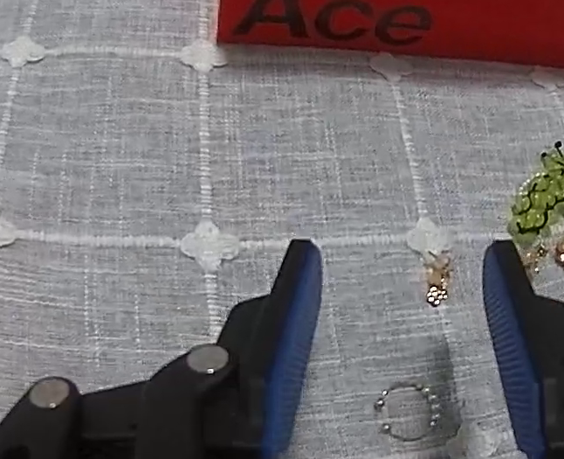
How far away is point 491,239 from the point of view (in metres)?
0.18

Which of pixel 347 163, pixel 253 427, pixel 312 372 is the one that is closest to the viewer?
pixel 253 427

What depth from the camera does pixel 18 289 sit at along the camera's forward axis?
15.1 cm

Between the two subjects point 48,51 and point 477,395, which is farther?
point 48,51

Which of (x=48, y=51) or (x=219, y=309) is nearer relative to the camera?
(x=219, y=309)

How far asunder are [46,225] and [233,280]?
62mm

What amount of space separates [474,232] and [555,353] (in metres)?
0.10

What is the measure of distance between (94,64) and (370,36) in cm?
10.4

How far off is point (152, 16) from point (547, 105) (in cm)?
16.5

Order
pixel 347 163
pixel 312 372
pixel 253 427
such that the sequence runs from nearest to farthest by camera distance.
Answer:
pixel 253 427, pixel 312 372, pixel 347 163

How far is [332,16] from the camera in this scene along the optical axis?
0.588ft

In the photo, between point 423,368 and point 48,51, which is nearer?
point 423,368

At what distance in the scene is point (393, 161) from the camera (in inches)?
7.21

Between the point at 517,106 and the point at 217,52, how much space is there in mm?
121

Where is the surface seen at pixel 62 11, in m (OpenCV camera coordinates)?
(-0.090, -0.079, 0.188)

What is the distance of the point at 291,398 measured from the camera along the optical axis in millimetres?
90

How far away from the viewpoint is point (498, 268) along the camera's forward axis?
0.343ft

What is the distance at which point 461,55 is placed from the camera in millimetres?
202

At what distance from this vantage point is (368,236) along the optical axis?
0.17 metres

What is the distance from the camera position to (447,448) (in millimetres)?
150

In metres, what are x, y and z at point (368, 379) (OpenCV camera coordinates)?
(0.024, 0.046, 0.157)

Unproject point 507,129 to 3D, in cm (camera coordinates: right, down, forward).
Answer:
(8.8, -3.8, 19.5)

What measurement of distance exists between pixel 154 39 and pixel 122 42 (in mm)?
12
